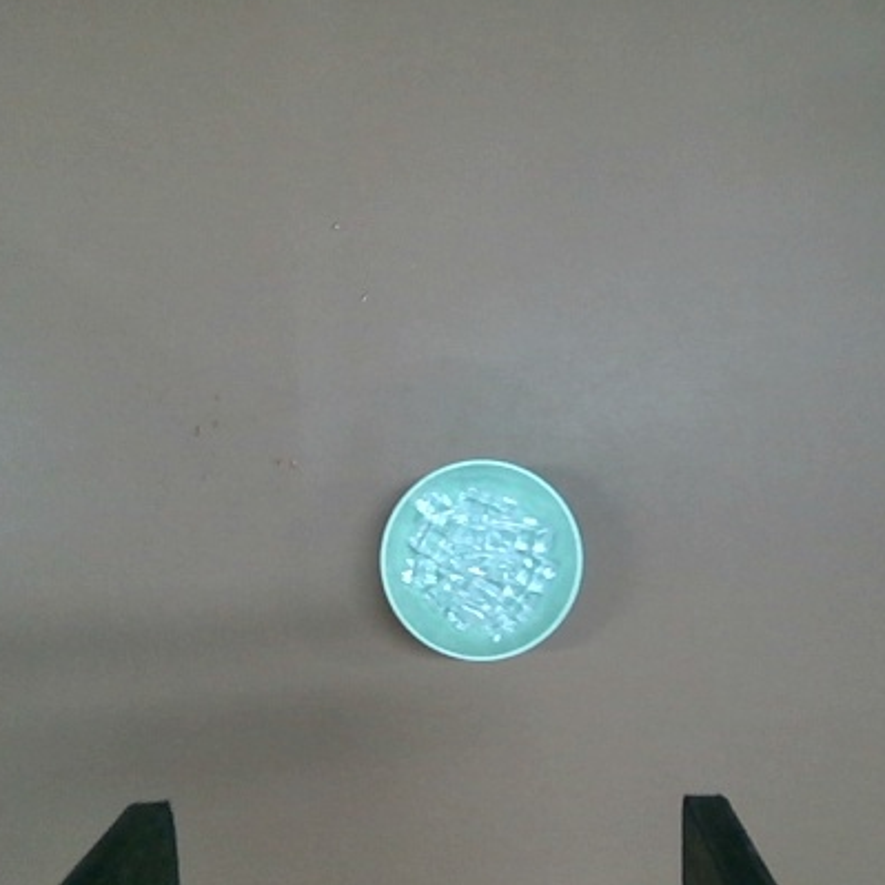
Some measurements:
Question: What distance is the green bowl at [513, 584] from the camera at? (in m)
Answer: approximately 0.600 m

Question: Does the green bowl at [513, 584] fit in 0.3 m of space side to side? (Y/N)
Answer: Y

